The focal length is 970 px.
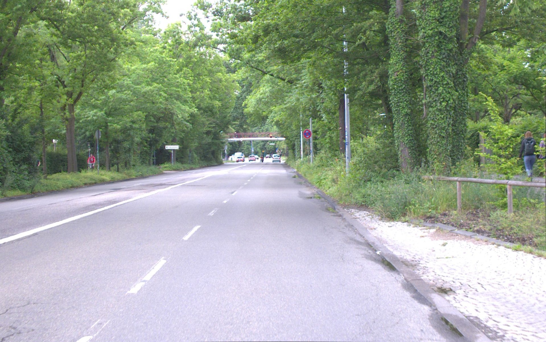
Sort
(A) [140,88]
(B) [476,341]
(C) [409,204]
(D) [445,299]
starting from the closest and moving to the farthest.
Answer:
(B) [476,341] → (D) [445,299] → (C) [409,204] → (A) [140,88]

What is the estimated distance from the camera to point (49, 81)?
4885cm

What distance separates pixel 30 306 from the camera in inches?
372

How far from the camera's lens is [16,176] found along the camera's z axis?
3849 centimetres

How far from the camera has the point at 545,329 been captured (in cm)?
786

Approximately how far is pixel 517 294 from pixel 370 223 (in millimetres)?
9320

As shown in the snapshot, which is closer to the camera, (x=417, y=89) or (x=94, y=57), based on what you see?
(x=417, y=89)

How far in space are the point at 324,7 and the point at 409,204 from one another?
267 inches

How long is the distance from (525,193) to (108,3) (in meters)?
31.0

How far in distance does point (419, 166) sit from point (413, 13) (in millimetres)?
3705

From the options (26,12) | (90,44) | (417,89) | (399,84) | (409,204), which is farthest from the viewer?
(90,44)

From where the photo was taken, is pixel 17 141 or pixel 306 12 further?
pixel 17 141

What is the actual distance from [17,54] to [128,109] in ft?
85.5

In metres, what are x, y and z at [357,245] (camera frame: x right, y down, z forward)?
(1.33, 1.20, 15.08)

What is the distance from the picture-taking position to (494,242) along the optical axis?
14300mm

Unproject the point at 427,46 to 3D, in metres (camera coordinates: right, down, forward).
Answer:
(3.97, -3.04, 24.76)

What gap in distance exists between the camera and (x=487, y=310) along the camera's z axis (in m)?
8.98

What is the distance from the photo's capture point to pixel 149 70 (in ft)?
232

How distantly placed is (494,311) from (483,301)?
1.63 ft

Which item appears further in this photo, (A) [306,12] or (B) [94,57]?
(B) [94,57]

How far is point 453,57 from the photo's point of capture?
21695 millimetres

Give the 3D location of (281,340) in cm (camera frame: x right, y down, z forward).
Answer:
(9, 135, 768)

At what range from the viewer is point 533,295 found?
9599 mm
